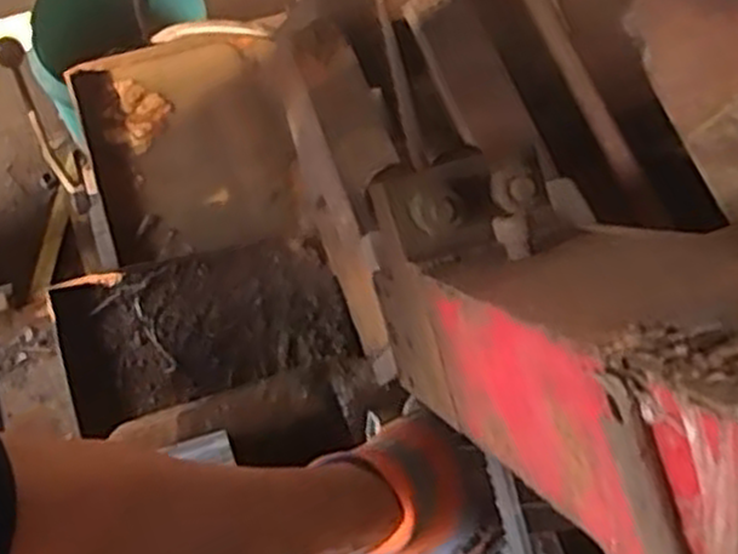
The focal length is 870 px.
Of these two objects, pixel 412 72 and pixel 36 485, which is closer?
pixel 36 485

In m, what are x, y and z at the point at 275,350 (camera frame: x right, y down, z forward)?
(-0.097, 0.073, 0.890)

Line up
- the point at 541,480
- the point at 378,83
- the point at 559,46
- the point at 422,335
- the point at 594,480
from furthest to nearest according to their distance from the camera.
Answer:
the point at 559,46 > the point at 378,83 > the point at 422,335 > the point at 541,480 > the point at 594,480

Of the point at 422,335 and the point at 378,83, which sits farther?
the point at 378,83

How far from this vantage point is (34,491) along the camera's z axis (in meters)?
0.36

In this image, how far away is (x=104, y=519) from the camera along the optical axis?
15.03 inches

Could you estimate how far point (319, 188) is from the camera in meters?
0.87

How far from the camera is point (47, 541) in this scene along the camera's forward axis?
1.177ft

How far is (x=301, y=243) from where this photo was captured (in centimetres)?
92.7

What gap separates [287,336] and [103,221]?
0.801 feet

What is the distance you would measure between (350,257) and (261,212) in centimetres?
14.4

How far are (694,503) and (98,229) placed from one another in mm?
824

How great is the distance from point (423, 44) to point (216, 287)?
1.057 feet

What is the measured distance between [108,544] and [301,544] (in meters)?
0.11

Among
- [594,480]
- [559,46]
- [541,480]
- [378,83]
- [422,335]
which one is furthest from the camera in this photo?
[559,46]

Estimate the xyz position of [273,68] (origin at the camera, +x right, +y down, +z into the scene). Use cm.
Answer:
(-11.6, -25.2, 102.9)

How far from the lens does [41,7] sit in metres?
1.19

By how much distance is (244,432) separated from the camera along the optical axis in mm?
710

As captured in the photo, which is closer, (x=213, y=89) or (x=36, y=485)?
(x=36, y=485)

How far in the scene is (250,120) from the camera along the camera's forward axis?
1.00 m

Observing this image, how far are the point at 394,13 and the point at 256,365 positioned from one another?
37.8cm

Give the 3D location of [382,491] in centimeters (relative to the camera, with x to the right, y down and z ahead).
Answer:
(0.3, 11.4, 50.5)

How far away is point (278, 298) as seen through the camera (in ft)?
2.97
